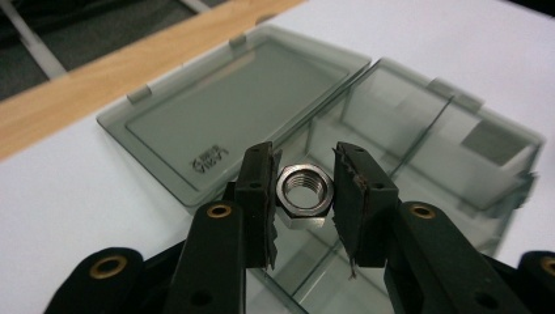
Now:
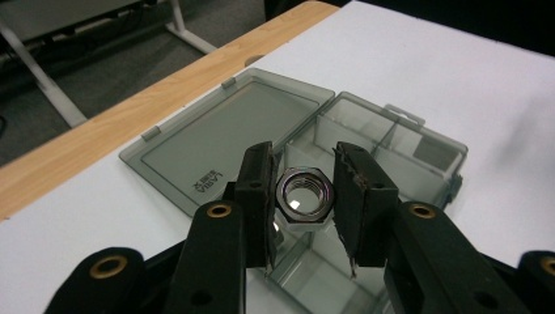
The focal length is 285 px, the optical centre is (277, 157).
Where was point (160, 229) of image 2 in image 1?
[145, 217]
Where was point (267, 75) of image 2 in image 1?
[285, 35]
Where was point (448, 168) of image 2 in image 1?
[507, 162]
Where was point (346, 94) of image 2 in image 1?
[385, 63]
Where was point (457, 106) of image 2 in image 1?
[509, 89]
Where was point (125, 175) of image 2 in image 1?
[104, 145]
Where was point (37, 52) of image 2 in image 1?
[20, 3]
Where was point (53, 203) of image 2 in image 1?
[8, 174]
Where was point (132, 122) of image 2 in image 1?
[118, 81]
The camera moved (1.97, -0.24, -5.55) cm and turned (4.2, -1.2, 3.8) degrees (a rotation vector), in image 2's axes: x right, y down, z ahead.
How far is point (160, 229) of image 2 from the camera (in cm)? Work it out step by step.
Match in image 1: (145, 217)
Lens distortion: small
Corrected for the turn = (145, 217) rotated by (-4.2, 1.2, -3.8) degrees = (155, 247)
Disparity in y = 247 - 229 = 18 px
Pixels from centre = 247 - 157 = 90 px
Depth = (focal length * move down - pixels from centre * move ahead) / disparity = (285 * (-0.24) - 90 * (-5.55)) / 18 = (-68.4 - (-499.5)) / 18 = 431.1 / 18 = 24.0 cm
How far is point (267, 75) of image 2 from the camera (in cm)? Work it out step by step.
Match in image 1: (285, 35)
Lens distortion: small
Corrected for the turn = (285, 35) rotated by (-4.2, 1.2, -3.8) degrees = (283, 58)
Disparity in y = 58 - 75 = -17 px
Pixels from centre = 58 - 157 = -99 px
Depth = (focal length * move down - pixels from centre * move ahead) / disparity = (285 * (-0.24) - (-99) * (-5.55)) / (-17) = (-68.4 - 549.45) / (-17) = -617.85 / (-17) = 36.3 cm
